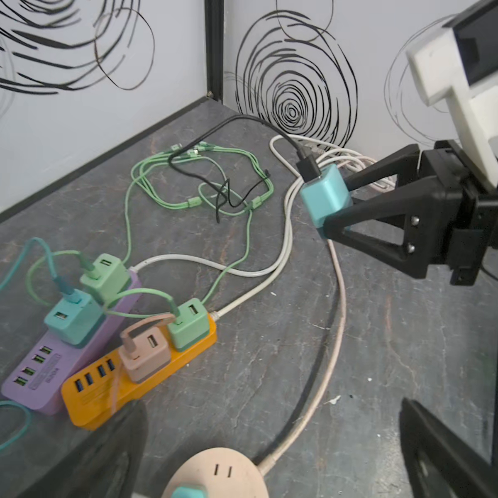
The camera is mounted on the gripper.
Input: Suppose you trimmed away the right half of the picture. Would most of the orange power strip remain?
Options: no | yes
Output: yes
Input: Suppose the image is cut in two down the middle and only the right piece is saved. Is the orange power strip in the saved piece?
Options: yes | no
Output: no
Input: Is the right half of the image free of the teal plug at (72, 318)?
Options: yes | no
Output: yes
